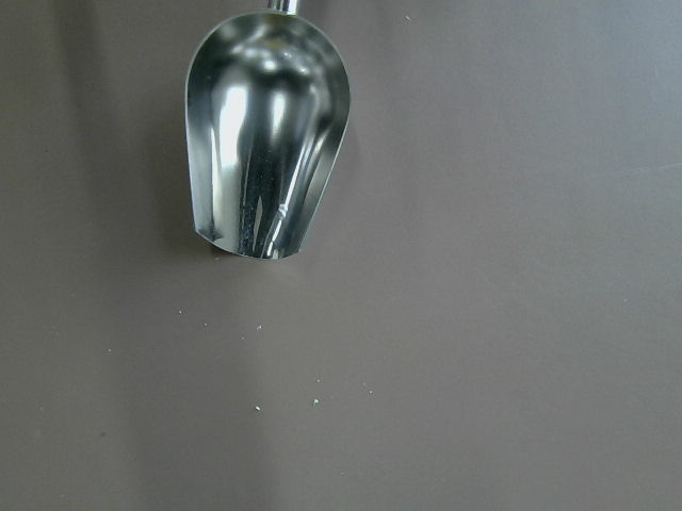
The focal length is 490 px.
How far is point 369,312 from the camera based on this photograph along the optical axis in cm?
33.1

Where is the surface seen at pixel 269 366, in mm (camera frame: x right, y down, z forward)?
(-49, 76, 332)

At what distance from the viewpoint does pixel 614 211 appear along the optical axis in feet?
1.09

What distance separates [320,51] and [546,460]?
30.5cm

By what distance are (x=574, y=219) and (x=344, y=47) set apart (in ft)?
0.63

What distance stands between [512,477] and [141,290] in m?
0.28

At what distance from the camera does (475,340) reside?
13.12 inches

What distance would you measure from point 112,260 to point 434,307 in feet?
0.71

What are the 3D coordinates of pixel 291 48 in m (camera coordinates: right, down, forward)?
(-0.030, -0.121, 0.289)

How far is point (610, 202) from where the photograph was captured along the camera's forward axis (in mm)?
331

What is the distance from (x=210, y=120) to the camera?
29.3cm

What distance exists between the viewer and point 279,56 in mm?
292

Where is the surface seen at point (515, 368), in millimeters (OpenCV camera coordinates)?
(117, 78, 335)

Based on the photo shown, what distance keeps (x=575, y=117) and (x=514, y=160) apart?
0.164 ft

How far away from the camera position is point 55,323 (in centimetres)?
32.8

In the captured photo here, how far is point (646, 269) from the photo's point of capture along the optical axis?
333 mm

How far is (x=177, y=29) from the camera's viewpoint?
0.32 m

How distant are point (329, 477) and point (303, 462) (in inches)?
0.82
